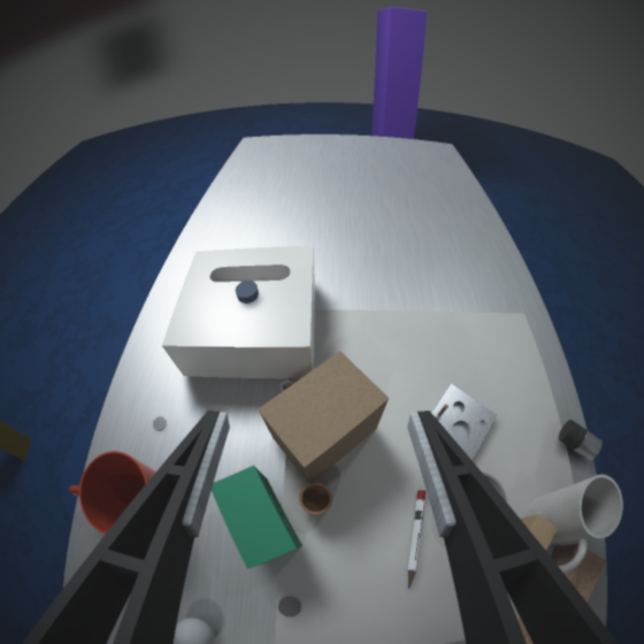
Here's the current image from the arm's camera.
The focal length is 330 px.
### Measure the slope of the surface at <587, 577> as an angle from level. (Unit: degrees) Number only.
0

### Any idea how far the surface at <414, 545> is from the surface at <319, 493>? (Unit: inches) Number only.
4.8

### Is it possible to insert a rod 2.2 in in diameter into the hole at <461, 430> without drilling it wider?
No

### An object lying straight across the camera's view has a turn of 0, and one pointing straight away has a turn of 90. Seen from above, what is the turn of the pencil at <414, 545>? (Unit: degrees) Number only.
79

